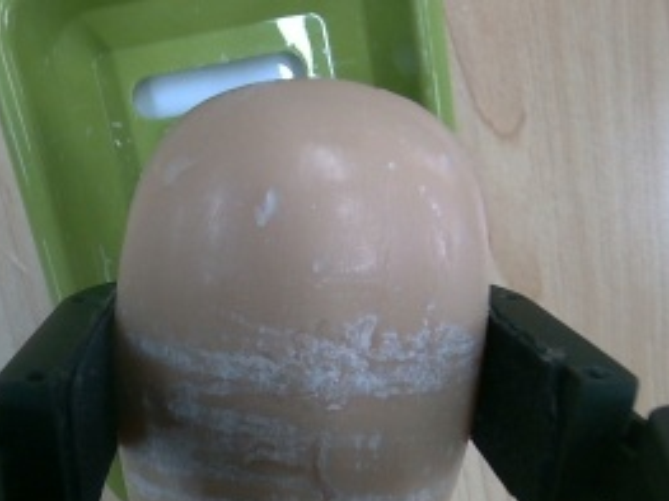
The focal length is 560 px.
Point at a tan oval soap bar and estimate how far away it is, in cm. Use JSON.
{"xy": [301, 286], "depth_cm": 6.8}
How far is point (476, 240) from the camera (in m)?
0.076
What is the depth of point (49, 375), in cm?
6.4
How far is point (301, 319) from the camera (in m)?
0.069
